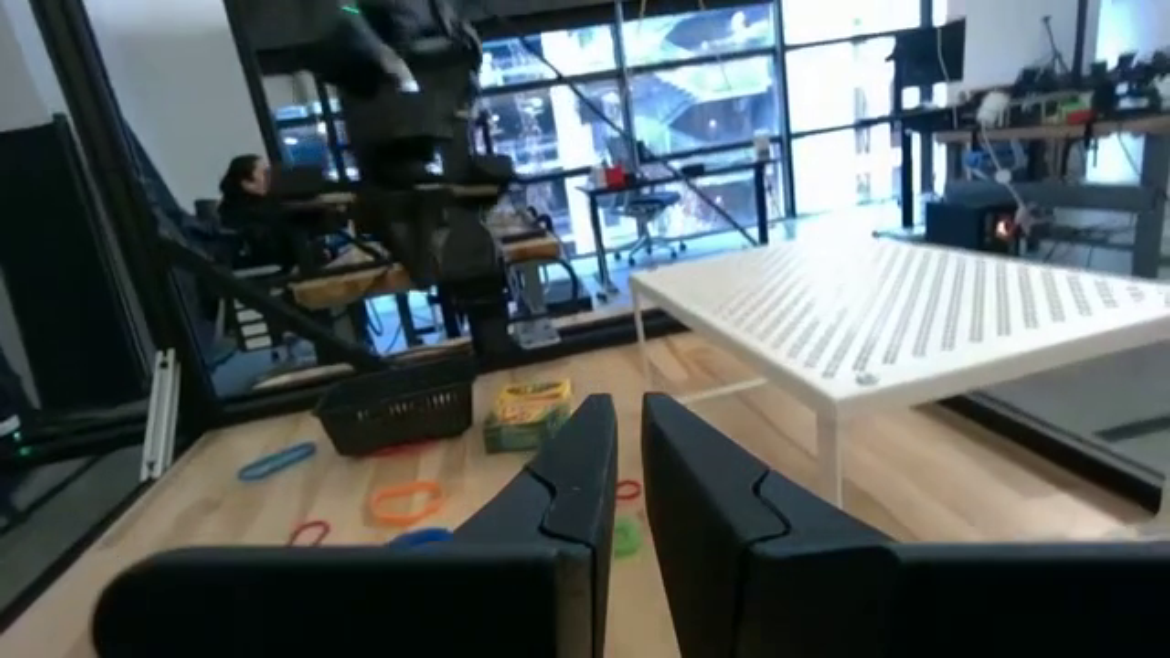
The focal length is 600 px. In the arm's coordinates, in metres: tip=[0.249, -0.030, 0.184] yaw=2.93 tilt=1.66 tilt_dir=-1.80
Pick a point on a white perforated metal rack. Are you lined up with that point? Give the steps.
White perforated metal rack: at (883, 326)
Where the gripper would land if lowered straight down: below the image
Offset right in the image ≈ 0.142 m
Offset up in the image ≈ 0.210 m
Image right, in the arm's axes = (cos(yaw), sin(yaw)) = (cos(2.93), sin(2.93)) = (-0.978, 0.210)
Image up, in the arm's axes = (-sin(yaw), cos(yaw)) = (-0.210, -0.978)
Move = offset right × image right + offset up × image up = 0.142 × (-0.978, 0.210) + 0.210 × (-0.210, -0.978) = (-0.183, -0.176) m
New position = tip + move = (0.249, -0.030) + (-0.183, -0.176) = (0.066, -0.206) m
Length of the move = √((-0.183)² + (-0.176)²) = 0.254 m
Lined up (within 0.02 m)? 0.254 ≥ 0.02, so no
